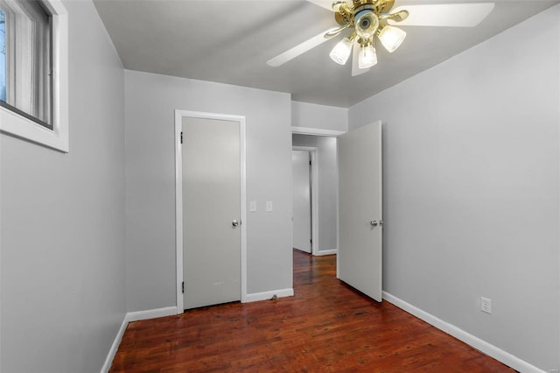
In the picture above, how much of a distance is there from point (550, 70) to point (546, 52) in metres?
0.13

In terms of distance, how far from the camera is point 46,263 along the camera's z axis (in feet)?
3.17

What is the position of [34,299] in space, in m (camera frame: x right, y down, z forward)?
(-0.86, 0.40, 0.88)

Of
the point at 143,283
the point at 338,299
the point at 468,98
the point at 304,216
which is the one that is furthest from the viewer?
the point at 304,216

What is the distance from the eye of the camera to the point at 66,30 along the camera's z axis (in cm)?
115

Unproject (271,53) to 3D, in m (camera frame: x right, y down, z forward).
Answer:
(-0.07, -1.14, 2.17)

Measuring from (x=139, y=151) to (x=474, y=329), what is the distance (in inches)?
132

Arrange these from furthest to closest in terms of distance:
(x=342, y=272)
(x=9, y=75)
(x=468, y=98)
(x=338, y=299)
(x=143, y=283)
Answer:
(x=342, y=272), (x=338, y=299), (x=143, y=283), (x=468, y=98), (x=9, y=75)

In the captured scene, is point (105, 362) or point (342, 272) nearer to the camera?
point (105, 362)

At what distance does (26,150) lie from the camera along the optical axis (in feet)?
2.79

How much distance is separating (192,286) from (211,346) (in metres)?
0.75

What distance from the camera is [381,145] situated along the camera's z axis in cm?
277

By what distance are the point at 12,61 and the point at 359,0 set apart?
5.08ft

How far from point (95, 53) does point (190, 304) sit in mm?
2357

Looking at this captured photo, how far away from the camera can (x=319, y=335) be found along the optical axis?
2209 millimetres

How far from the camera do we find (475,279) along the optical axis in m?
2.05

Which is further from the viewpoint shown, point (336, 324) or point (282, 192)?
point (282, 192)

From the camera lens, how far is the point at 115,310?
6.64 ft

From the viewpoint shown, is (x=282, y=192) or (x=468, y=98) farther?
(x=282, y=192)

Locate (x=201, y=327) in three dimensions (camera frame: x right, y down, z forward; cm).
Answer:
(-73, 131, 236)

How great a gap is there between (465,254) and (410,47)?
178cm

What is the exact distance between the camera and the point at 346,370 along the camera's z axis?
70.1 inches

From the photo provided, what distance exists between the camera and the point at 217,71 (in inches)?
98.6
